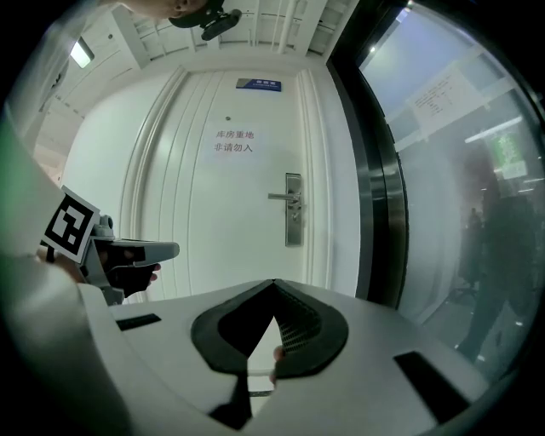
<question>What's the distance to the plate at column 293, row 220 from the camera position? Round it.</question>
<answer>55 cm</answer>
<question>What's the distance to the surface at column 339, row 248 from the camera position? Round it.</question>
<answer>55 cm</answer>
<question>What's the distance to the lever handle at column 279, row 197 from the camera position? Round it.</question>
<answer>49 cm</answer>
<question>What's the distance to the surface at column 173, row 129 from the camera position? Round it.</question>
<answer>51 cm</answer>
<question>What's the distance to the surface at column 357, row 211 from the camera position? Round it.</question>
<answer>58 cm</answer>
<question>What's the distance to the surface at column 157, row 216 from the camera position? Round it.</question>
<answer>48 cm</answer>
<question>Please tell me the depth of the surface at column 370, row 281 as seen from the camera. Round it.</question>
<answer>49 cm</answer>
